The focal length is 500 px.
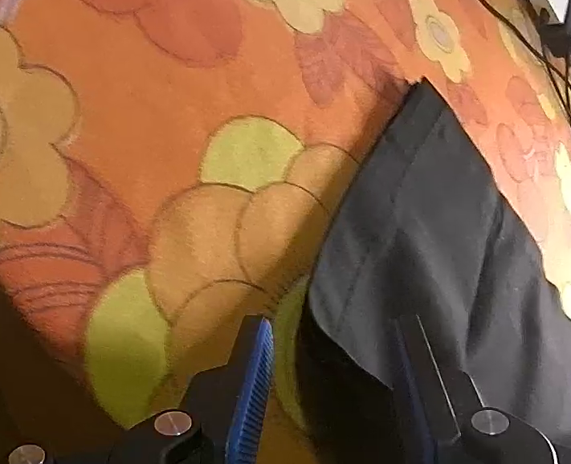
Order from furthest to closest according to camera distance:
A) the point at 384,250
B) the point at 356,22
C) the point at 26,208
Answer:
the point at 356,22 → the point at 384,250 → the point at 26,208

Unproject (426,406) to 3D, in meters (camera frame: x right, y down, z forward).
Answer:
(0.026, 0.033, 0.086)

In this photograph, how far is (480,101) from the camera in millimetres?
284

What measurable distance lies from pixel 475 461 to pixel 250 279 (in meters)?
0.09

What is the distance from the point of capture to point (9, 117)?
109 millimetres

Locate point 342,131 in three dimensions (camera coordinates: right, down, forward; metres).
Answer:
(0.022, -0.039, 0.189)

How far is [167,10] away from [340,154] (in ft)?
0.27

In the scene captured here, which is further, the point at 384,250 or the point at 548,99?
the point at 548,99

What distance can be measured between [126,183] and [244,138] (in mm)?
45

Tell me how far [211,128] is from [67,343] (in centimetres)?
7.7

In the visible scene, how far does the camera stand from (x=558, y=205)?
34.0 centimetres

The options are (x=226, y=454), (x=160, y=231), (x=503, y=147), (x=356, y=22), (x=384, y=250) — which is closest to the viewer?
(x=226, y=454)

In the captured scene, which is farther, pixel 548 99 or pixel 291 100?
pixel 548 99

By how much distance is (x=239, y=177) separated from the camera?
0.501 ft

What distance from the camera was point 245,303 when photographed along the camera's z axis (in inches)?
5.66

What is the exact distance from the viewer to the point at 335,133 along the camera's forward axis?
0.609 ft

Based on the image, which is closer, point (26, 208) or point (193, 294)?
point (26, 208)

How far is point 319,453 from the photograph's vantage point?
146 millimetres

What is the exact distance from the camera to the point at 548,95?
39.2 centimetres

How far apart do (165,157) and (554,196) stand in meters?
0.31

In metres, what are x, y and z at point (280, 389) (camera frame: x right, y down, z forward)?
(-0.002, 0.047, 0.144)

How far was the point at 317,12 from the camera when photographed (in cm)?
19.7

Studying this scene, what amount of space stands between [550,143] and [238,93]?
1.016 feet
